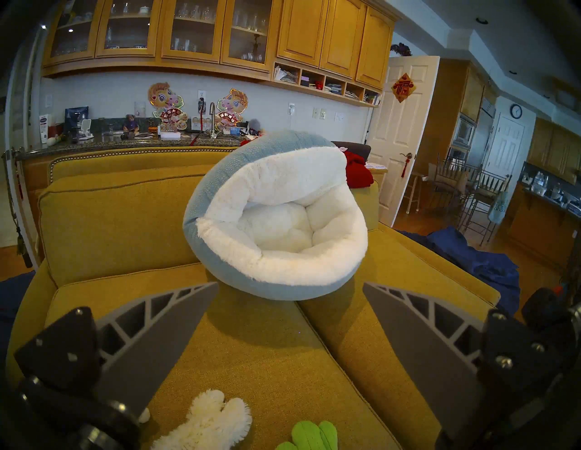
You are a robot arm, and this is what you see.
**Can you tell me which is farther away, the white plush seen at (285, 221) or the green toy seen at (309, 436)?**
The white plush

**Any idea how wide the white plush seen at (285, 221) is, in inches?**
10 in

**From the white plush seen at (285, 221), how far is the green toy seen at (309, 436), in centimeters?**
49 cm

